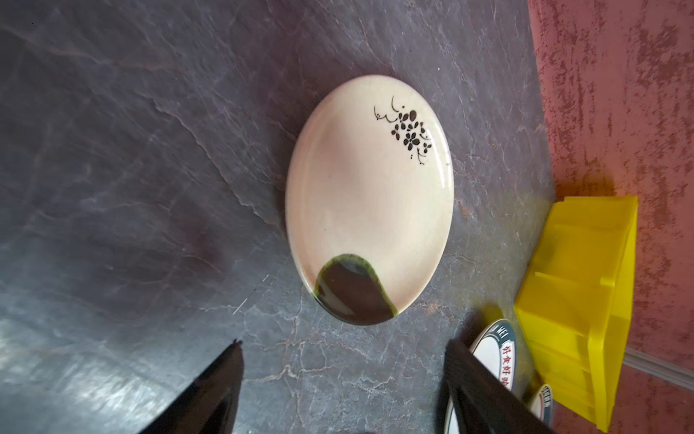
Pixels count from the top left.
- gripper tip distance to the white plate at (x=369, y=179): 105 mm
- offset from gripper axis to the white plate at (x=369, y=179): right 17 mm, then up 32 mm
